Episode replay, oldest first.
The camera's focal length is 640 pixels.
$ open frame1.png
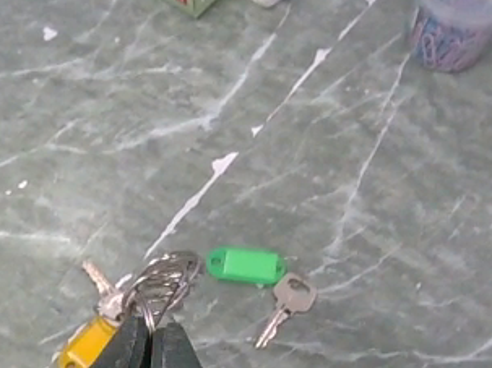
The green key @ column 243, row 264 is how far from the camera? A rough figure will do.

About 16 inches.

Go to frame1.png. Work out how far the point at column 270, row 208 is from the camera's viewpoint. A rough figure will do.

17 inches or so.

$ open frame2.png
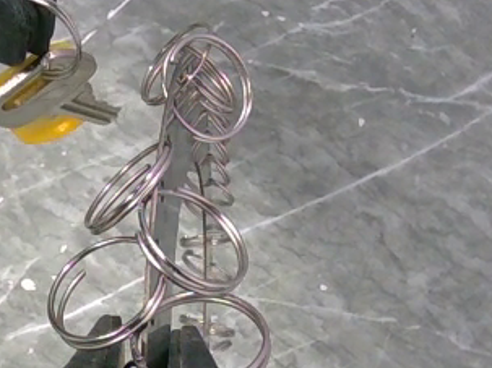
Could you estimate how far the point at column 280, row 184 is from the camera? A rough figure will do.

Looks like 16 inches.

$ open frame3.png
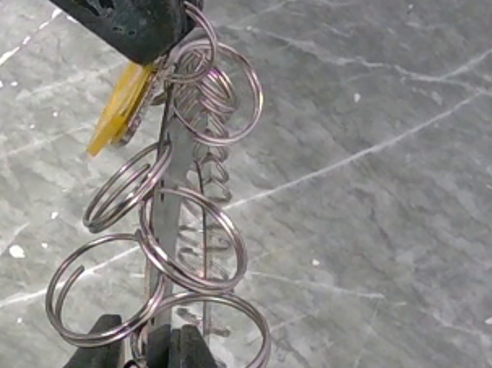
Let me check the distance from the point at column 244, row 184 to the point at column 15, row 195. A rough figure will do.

Somewhere around 5 inches.

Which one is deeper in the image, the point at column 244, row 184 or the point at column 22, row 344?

The point at column 244, row 184, it's more distant.

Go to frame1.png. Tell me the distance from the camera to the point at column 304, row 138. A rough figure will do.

18 inches.

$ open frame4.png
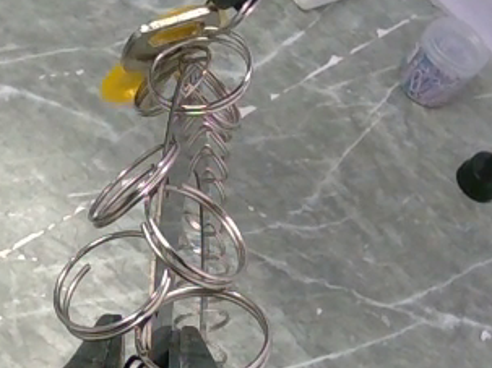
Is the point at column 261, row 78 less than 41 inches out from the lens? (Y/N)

Y.

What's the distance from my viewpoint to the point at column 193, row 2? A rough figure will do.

It's about 23 inches away.

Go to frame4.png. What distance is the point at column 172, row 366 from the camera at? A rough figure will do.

Roughly 4 inches from the viewpoint.

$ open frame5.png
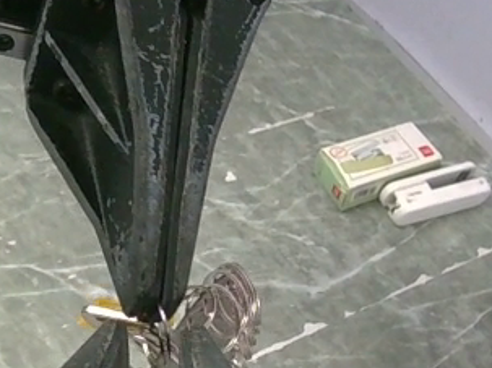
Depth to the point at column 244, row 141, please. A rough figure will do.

Around 27 inches.

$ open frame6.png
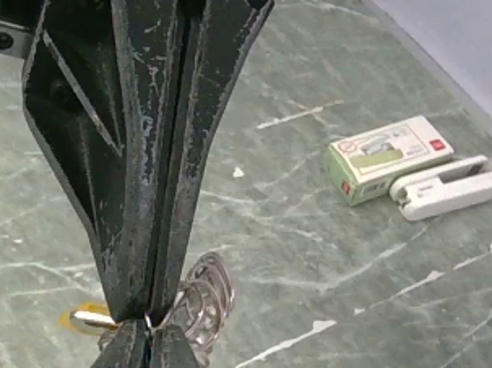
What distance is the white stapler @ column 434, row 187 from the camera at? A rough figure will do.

Roughly 25 inches.

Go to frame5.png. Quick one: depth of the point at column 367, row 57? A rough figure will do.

Depth: 31 inches.

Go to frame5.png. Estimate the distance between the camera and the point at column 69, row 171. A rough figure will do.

It's roughly 7 inches from the lens.

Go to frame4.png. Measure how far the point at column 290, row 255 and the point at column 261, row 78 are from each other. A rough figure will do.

The distance is about 7 inches.

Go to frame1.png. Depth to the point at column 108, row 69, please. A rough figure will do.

The camera is 19 inches from the point at column 108, row 69.

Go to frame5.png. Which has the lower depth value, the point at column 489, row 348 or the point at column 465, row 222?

That's the point at column 489, row 348.

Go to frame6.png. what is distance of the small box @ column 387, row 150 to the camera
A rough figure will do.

About 25 inches.

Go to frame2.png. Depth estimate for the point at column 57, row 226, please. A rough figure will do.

Depth: 14 inches.

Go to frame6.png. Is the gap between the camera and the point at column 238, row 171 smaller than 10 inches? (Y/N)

N.

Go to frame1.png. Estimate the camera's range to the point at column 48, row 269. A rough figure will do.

15 inches from the camera.

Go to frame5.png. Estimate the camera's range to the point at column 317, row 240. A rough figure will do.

It's about 24 inches away.

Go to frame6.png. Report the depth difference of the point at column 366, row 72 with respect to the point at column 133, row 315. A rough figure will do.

24 inches farther.

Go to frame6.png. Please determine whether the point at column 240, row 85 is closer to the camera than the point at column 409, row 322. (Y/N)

N.

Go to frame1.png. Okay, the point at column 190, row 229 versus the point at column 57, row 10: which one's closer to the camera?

The point at column 190, row 229.

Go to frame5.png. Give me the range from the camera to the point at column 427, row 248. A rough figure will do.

It's 25 inches away.

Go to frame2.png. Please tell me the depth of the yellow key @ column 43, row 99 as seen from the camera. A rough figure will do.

5 inches from the camera.

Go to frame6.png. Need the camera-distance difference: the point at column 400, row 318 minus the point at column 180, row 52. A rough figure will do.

It's 16 inches deeper.

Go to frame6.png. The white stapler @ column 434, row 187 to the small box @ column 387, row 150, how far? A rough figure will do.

Close to 2 inches.

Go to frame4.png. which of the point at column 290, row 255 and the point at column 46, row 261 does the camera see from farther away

It would be the point at column 290, row 255.

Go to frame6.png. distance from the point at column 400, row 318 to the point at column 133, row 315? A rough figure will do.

roughly 18 inches

